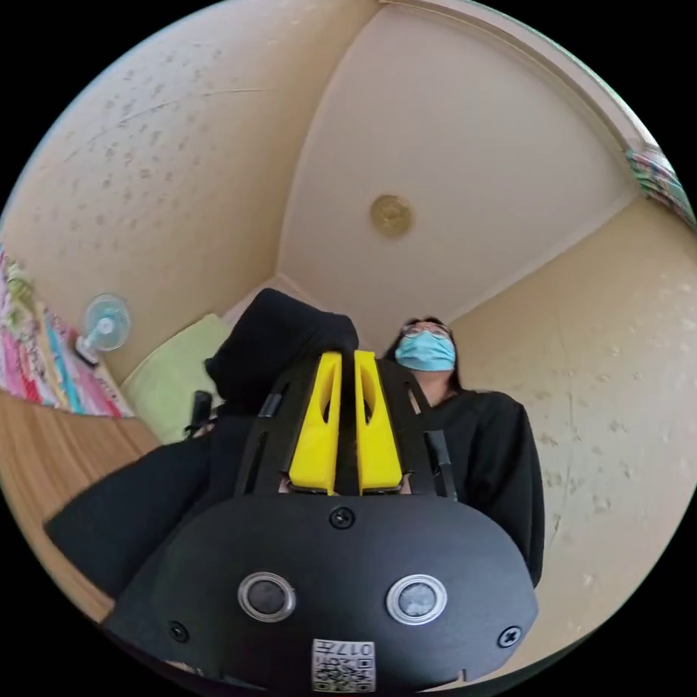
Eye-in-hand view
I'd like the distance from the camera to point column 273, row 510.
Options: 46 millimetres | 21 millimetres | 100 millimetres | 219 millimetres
46 millimetres
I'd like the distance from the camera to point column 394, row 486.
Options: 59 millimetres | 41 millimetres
59 millimetres
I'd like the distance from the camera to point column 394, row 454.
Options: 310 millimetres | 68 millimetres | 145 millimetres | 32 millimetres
68 millimetres
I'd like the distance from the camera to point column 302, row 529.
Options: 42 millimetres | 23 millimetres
42 millimetres
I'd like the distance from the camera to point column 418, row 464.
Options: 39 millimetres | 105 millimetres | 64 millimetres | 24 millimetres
64 millimetres
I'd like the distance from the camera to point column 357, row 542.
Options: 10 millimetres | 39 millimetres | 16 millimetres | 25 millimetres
39 millimetres
